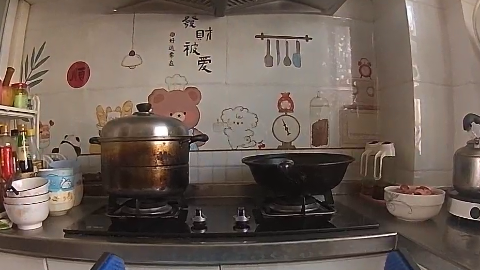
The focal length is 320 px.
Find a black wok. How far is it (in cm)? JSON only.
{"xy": [311, 173], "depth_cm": 78.8}
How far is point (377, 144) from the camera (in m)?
1.02
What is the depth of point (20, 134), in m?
0.79
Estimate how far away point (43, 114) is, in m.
1.04
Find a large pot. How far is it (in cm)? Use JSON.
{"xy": [145, 147], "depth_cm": 74.7}
